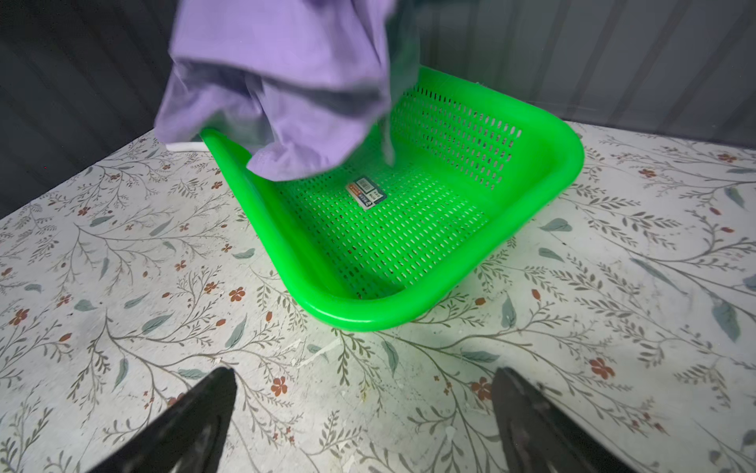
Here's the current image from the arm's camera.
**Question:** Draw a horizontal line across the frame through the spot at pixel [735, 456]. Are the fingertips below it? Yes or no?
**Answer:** No.

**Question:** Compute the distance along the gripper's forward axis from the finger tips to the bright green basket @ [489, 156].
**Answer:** About 23.0 cm.

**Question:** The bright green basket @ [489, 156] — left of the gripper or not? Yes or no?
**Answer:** No.

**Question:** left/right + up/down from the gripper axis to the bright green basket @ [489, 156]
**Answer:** 14.1 cm right, 2.4 cm up.

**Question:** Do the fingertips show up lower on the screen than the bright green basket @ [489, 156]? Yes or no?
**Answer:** Yes.

